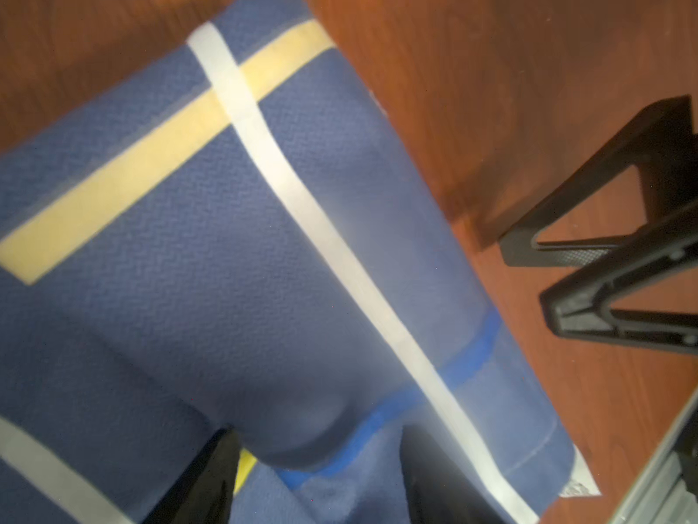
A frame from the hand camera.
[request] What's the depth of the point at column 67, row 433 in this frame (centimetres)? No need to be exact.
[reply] 9 centimetres
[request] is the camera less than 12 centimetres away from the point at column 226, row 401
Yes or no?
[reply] yes
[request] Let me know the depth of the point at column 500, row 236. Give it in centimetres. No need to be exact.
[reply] 17 centimetres
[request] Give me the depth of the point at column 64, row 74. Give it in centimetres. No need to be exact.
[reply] 8 centimetres
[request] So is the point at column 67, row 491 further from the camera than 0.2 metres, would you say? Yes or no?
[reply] no
